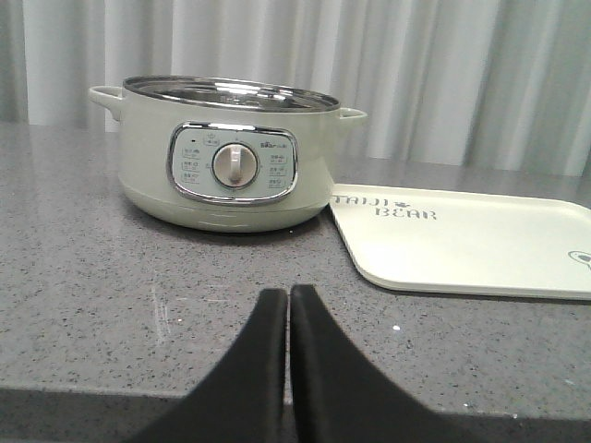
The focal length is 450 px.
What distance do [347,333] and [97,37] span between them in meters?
0.743

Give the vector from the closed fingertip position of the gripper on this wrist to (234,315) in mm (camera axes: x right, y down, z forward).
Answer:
(-37, 52, 213)

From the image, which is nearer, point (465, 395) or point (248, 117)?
point (465, 395)

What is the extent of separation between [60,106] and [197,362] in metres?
0.727

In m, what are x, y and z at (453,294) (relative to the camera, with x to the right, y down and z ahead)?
(0.145, 0.079, 0.396)

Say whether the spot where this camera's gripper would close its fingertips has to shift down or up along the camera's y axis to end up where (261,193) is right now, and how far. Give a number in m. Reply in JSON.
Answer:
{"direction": "up", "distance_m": 0.039}

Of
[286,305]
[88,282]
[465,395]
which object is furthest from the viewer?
[88,282]

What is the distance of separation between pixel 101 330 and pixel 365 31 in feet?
2.327

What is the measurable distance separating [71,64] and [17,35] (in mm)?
105

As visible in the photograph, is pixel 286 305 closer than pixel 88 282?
Yes

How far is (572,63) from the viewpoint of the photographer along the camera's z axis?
852 millimetres

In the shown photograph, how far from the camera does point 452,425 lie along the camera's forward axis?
0.061 metres

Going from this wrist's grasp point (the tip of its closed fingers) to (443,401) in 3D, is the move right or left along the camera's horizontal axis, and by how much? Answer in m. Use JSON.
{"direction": "right", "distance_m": 0.094}

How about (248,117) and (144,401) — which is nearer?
(144,401)

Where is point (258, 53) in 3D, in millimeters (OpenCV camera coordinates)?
(-47, -263, 809)

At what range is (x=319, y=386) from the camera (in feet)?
0.241

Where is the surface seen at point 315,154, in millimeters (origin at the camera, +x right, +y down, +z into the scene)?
(30, -47, 447)

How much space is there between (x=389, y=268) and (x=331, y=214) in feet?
0.422

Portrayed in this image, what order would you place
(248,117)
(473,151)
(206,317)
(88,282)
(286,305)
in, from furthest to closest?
1. (473,151)
2. (248,117)
3. (88,282)
4. (206,317)
5. (286,305)

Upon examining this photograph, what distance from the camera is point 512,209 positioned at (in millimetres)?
617

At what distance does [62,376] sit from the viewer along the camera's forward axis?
26.2 cm

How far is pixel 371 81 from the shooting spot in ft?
2.803

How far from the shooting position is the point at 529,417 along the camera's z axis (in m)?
0.272

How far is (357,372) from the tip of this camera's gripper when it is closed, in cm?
4.4

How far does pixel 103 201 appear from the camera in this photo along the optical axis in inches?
20.26

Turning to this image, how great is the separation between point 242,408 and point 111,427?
237mm

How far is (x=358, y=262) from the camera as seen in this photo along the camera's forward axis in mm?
406
